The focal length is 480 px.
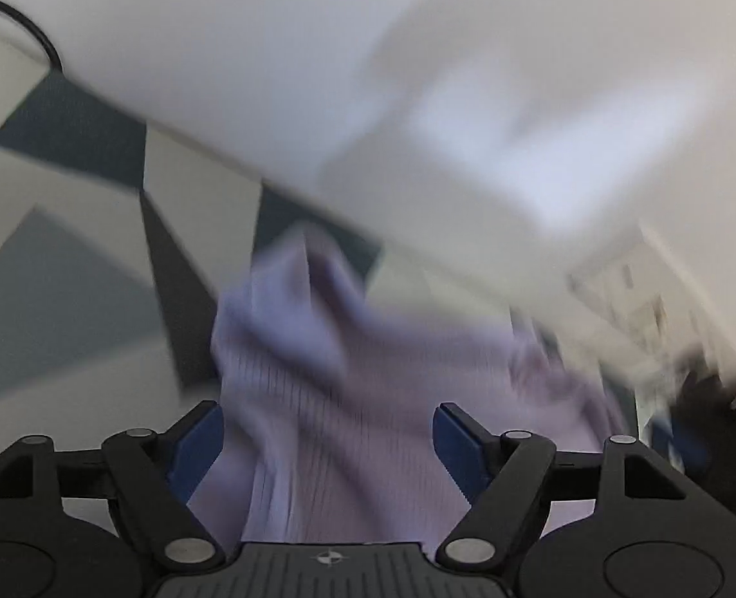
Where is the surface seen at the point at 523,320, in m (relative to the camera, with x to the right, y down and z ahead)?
(0.151, 0.021, 0.456)

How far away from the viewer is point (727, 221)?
14.70 inches

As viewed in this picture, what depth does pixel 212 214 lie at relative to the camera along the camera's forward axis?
286 millimetres

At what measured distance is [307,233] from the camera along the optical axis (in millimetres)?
328

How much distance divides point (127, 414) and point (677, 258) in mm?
478

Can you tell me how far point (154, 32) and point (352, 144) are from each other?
0.152 metres

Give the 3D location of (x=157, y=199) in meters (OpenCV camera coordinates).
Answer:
(-0.124, -0.059, 0.265)

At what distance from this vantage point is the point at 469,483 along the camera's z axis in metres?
0.114

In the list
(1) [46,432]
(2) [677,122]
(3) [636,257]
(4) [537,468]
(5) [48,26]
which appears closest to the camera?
(4) [537,468]

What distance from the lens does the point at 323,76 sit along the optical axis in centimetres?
28.0

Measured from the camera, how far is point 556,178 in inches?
13.52

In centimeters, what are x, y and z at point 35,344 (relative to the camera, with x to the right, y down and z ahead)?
(-15.0, 2.1, 18.2)

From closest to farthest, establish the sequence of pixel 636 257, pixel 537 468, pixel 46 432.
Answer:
pixel 537 468 → pixel 46 432 → pixel 636 257

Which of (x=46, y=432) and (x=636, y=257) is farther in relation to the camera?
(x=636, y=257)

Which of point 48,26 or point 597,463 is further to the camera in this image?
point 48,26

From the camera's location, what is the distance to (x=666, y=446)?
0.577 metres

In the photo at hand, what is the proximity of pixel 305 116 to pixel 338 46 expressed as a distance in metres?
0.055

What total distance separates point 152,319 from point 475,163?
239 mm

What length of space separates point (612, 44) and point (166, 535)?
0.341 m

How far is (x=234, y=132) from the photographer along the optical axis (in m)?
0.308

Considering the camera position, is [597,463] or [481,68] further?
[481,68]

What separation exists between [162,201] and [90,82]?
0.108 meters

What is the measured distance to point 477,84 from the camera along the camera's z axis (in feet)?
0.940
